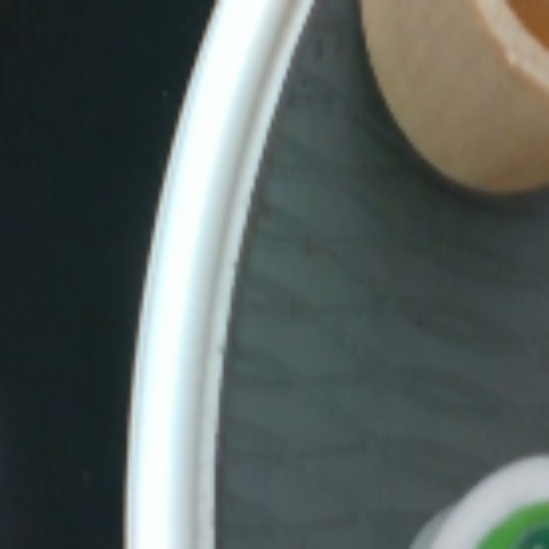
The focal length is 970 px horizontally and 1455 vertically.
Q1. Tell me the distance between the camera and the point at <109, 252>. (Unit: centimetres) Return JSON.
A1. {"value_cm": 37.8}

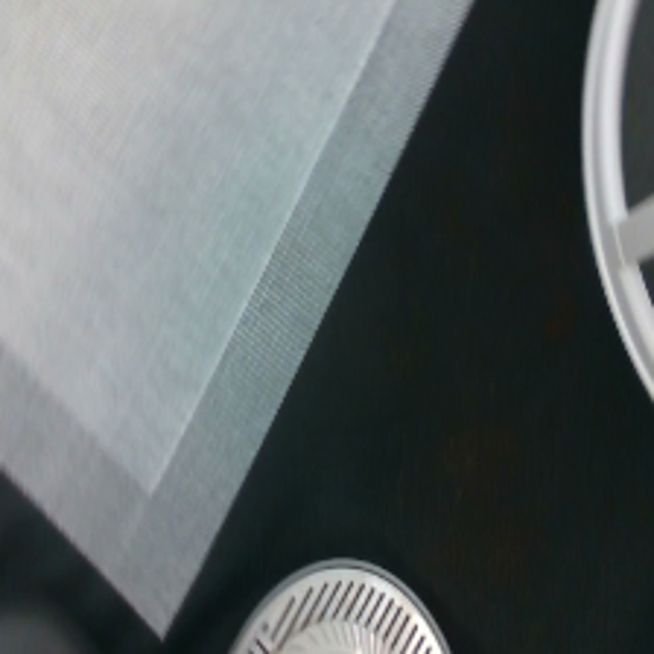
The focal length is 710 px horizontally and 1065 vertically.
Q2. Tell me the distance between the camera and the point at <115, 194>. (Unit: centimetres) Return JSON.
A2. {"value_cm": 45.1}

